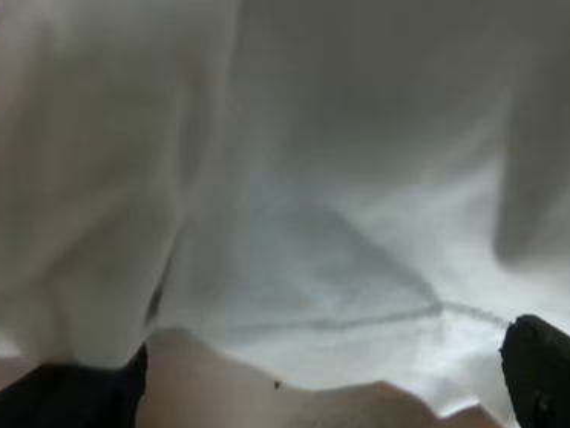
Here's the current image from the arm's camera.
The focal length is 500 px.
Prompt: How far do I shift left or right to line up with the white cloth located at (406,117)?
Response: 0.017 meters right.

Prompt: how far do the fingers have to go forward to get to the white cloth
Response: 0.027 meters.

